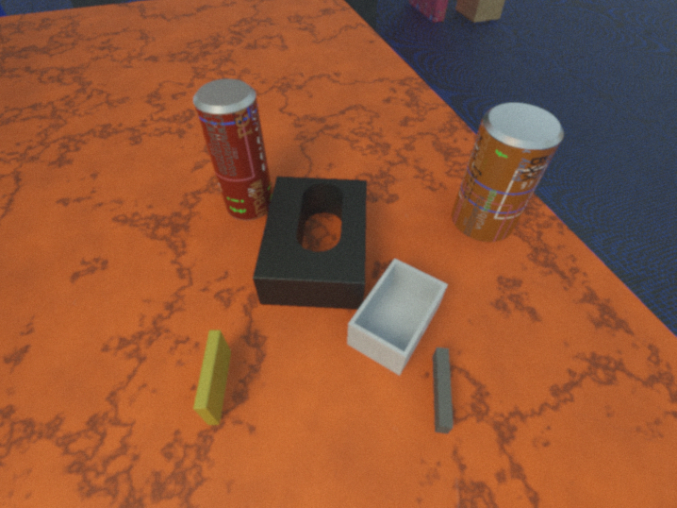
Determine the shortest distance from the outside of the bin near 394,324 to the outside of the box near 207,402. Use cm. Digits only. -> 9.8
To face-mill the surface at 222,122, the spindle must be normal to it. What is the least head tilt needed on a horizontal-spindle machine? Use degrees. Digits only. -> 0
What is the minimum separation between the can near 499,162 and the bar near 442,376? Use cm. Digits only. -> 13.7
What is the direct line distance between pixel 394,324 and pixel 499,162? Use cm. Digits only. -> 16.4
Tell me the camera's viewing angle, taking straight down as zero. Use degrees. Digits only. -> 39
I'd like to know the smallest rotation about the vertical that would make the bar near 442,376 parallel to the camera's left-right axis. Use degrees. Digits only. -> 83
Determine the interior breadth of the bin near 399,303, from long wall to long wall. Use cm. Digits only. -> 4.4
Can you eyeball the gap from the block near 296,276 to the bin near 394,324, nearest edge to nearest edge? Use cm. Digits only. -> 0.6
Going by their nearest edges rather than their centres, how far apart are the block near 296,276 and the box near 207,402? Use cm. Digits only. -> 4.9
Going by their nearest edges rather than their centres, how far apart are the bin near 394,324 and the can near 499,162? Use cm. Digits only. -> 9.1
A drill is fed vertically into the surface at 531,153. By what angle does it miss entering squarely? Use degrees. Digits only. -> 88
